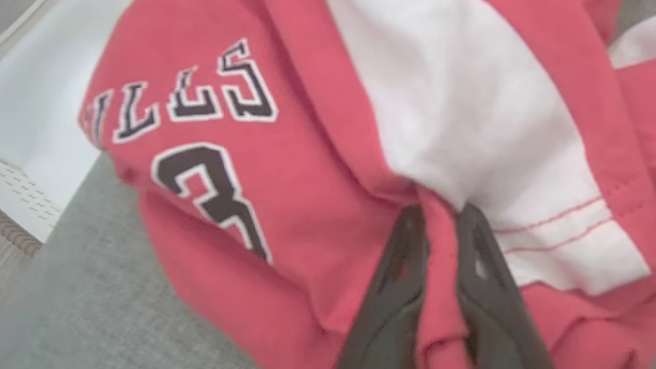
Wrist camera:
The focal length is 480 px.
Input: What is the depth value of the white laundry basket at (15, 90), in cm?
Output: 51.1 cm.
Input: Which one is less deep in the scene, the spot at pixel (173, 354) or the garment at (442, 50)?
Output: The garment at (442, 50).
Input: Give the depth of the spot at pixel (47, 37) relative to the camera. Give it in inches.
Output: 20.2 in.
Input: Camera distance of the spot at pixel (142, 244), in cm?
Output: 13.9 cm.
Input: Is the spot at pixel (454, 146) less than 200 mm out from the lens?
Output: Yes.
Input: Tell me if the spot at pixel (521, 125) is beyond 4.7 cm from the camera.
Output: Yes.
